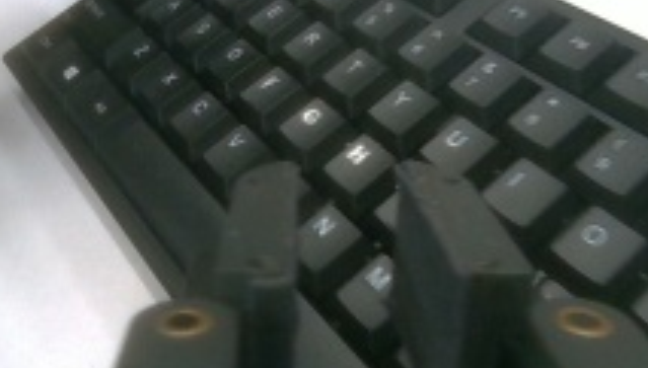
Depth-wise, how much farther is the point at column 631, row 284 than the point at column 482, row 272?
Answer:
~5.9 cm
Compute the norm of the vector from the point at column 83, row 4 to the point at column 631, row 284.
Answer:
~19.4 cm
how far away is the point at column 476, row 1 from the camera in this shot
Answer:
~18.6 cm
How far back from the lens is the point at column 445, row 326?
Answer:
~7.7 cm
